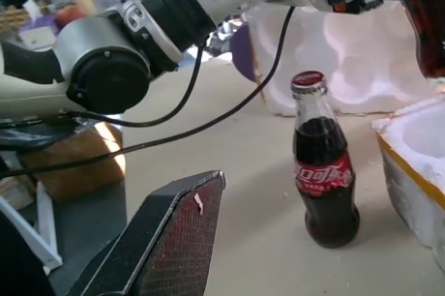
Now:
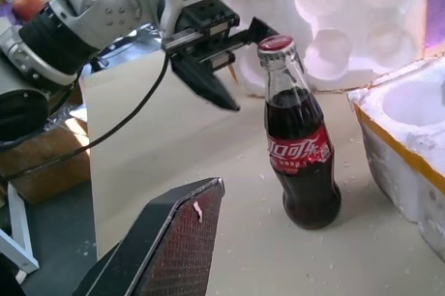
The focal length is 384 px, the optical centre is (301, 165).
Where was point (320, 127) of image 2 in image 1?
[344, 154]
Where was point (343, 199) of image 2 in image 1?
[362, 221]
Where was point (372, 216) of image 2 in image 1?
[389, 238]
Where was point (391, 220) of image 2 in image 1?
[406, 243]
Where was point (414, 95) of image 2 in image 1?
[434, 126]
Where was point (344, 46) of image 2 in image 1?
[369, 73]
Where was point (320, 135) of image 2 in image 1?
[344, 162]
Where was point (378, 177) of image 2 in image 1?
[396, 202]
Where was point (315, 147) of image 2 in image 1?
[339, 173]
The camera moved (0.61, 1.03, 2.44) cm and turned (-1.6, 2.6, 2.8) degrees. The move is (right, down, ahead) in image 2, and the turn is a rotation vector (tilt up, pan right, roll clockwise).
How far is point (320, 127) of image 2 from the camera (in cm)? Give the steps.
In image 1: (344, 154)
Lens distortion: small
With the camera's turn undone = (344, 154) rotated by (1.6, -2.6, -2.8) degrees = (326, 142)
Parallax in y = 142 − 127 = 15 px
Pixels from centre = 142 − 165 = -23 px
Depth = (focal length × move down − pixels from centre × move ahead) ÷ parallax = (384 × 1.03 − (-23) × 2.44) ÷ 15 = (395.52 − (-56.12)) ÷ 15 = 451.64 ÷ 15 = 30.1 cm
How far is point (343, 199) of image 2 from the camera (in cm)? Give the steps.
In image 1: (362, 221)
Lens distortion: small
With the camera's turn undone = (362, 221) rotated by (1.6, -2.6, -2.8) degrees = (346, 207)
Parallax in y = 207 − 199 = 8 px, too small to triangulate
Depth ≈ 39.0 cm
